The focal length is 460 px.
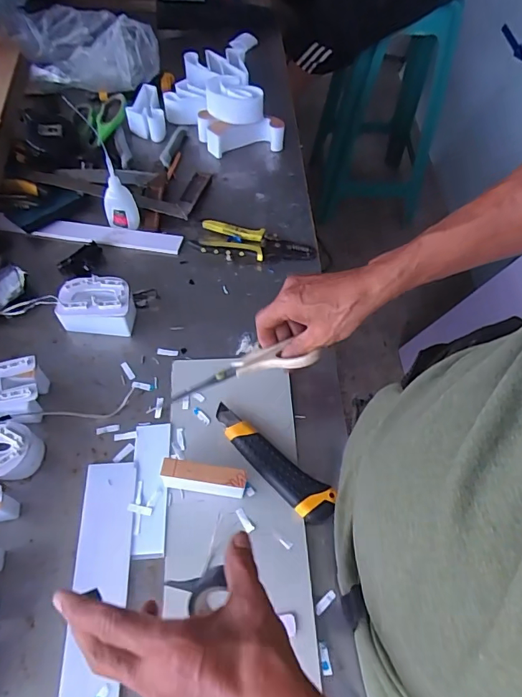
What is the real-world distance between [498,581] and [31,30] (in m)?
0.992

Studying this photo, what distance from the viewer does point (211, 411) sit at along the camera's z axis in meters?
0.522

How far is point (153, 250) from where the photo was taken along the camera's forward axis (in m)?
0.650

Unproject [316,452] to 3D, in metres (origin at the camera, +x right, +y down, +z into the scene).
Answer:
(0.072, 0.137, 0.606)

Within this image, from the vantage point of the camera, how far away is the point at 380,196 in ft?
5.674

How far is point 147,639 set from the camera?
10.88 inches

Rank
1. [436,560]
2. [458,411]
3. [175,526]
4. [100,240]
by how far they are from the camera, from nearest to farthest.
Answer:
[436,560] → [458,411] → [175,526] → [100,240]

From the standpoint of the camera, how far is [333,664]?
41.3 centimetres

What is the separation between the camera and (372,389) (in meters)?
1.447

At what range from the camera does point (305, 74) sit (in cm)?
122.4

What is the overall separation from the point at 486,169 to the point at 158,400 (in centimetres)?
178.5

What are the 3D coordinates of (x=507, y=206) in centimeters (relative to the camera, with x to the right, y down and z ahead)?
(21.2, -12.2, 39.7)

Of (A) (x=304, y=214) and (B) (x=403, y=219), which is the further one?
(B) (x=403, y=219)

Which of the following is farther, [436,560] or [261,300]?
[261,300]

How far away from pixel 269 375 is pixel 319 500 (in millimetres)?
145

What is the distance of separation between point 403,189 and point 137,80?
1.215 metres

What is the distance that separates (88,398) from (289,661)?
0.361 metres

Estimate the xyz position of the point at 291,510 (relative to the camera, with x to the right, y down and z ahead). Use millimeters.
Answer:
(31, 165, 470)

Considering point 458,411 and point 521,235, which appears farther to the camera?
point 521,235

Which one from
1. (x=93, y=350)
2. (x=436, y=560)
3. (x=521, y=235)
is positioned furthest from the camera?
(x=93, y=350)

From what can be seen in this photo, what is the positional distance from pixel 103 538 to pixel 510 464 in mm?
372

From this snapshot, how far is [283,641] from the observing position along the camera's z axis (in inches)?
11.27

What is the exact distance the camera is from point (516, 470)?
9.53 inches
